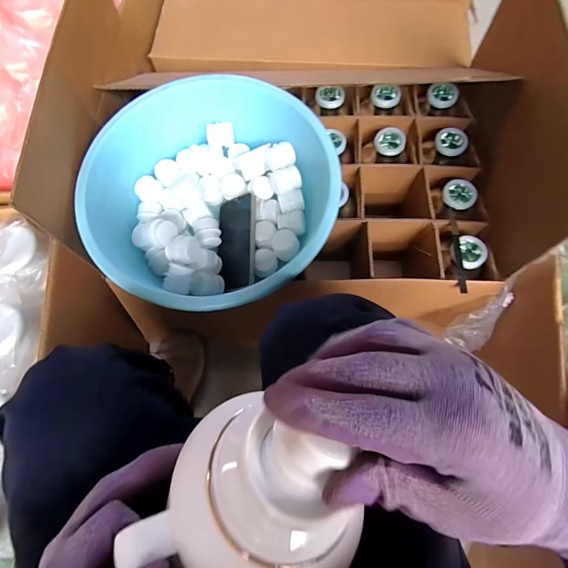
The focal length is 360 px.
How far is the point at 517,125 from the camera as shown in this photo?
0.559 metres

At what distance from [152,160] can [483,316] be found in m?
0.618

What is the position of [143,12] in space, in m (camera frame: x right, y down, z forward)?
(-0.299, -0.577, 0.758)

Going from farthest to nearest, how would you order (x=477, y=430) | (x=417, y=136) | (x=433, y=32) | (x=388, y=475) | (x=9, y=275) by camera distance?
(x=433, y=32)
(x=417, y=136)
(x=9, y=275)
(x=388, y=475)
(x=477, y=430)

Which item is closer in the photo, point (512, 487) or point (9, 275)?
point (512, 487)

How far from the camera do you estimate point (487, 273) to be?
65.4 cm

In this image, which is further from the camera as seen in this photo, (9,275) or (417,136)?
(417,136)

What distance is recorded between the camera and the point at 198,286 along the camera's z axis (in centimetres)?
53.4

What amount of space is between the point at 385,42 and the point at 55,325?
0.894m

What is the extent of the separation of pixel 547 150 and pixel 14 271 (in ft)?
2.602

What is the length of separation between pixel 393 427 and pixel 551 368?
1.628ft

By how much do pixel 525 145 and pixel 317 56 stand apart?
513mm

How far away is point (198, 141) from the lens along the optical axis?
0.609 meters

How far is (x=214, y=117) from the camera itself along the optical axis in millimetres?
595

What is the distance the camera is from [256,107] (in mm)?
566

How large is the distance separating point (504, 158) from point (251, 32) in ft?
2.025

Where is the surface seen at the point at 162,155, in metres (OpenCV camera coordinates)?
(-0.206, -0.218, 0.603)

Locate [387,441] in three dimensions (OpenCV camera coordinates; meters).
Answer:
(0.044, 0.066, 0.150)

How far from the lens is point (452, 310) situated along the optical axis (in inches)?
25.74

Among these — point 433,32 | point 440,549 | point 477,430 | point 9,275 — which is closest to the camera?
point 477,430

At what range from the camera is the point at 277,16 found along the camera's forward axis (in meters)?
0.837

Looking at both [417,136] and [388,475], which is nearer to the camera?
[388,475]

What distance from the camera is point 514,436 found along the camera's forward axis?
0.471 feet
